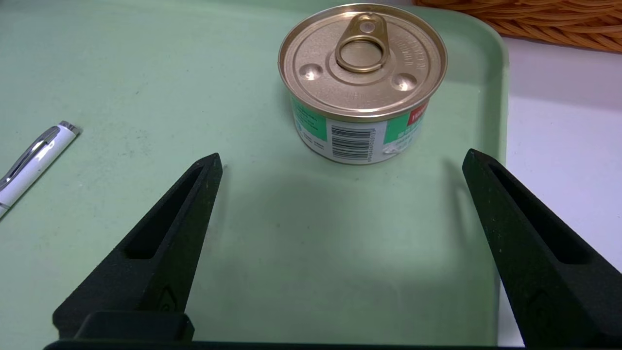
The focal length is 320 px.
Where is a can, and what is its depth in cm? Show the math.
Location: (363, 52)
Opposite edges: (292, 103), (446, 57)
Span in the image = sqrt((446 - 292)**2 + (103 - 57)**2) = 161 px
Physical span ~ 6.1 cm
Depth = focal length * physical span / span in the image = 320 * 6.1 / 161 = 12.1 cm
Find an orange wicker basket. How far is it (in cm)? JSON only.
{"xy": [571, 22], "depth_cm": 16.9}
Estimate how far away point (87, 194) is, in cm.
14.8
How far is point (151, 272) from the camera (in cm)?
7.4
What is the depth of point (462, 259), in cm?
12.6
